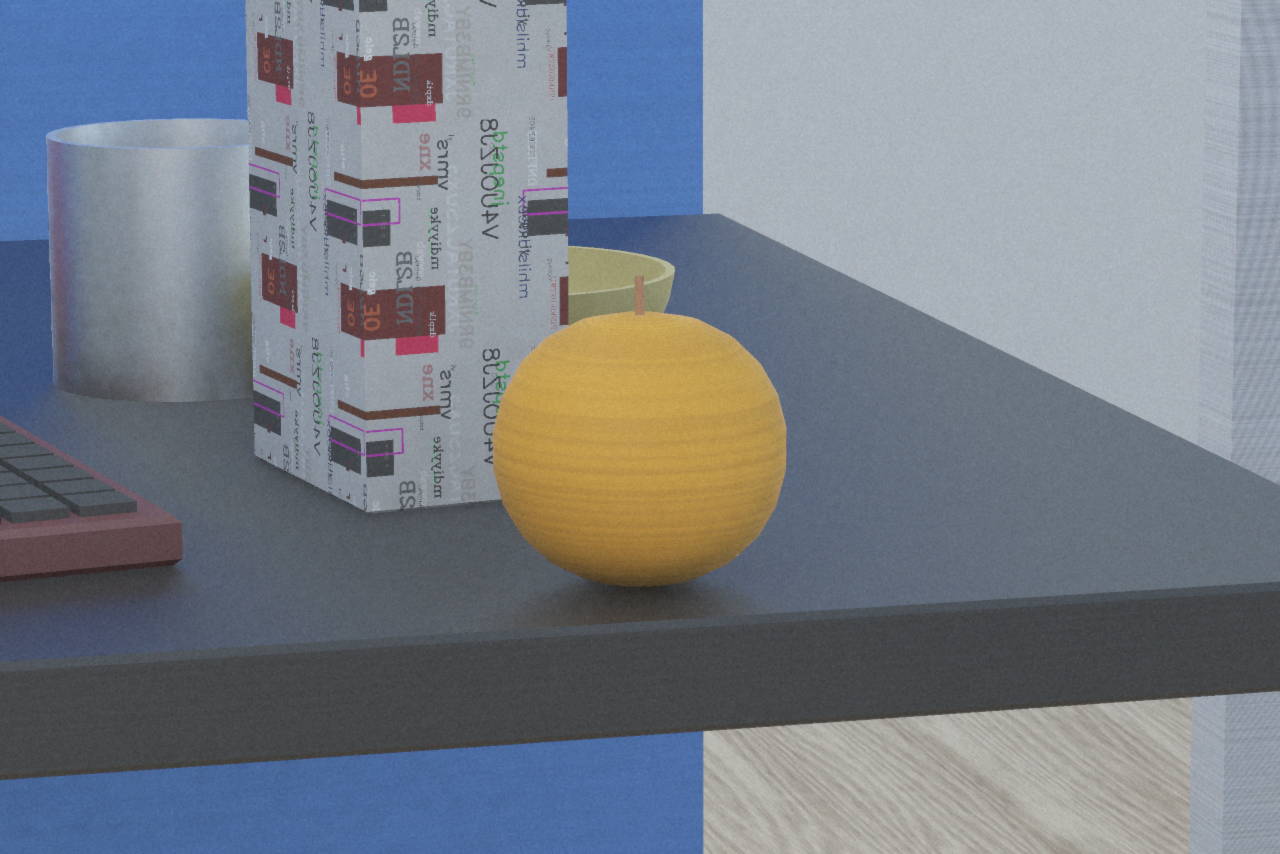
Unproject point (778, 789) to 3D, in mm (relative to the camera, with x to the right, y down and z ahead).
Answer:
(122, 320, 3741)

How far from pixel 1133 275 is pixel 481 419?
357.5cm

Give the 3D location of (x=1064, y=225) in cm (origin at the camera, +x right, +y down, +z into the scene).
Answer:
(47.6, -22.6, 475.2)

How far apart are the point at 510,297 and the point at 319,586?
0.444 feet

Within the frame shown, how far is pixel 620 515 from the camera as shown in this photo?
1086 mm

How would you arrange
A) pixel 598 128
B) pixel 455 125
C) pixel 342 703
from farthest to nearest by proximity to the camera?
1. pixel 598 128
2. pixel 455 125
3. pixel 342 703

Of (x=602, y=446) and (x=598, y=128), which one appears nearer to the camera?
(x=602, y=446)

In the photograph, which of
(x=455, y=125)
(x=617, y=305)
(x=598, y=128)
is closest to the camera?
(x=455, y=125)

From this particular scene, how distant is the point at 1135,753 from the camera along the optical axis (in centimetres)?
385.6

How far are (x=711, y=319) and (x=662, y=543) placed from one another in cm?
46.9

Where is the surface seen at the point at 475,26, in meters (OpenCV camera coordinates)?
(-0.047, -0.114, 1.202)

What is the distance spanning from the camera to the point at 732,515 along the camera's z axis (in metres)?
1.095

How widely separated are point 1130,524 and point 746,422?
154 millimetres

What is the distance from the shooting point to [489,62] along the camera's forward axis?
120.6 centimetres

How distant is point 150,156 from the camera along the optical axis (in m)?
1.377

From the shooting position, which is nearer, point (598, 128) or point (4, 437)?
point (4, 437)

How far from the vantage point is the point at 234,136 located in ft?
4.781

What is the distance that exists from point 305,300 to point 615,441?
0.628 ft

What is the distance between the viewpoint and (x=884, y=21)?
4758 millimetres

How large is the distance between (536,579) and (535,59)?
6.58 inches

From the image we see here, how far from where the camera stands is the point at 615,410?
3.554 feet

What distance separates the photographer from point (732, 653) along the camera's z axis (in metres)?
1.087

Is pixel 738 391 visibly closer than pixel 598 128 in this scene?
Yes
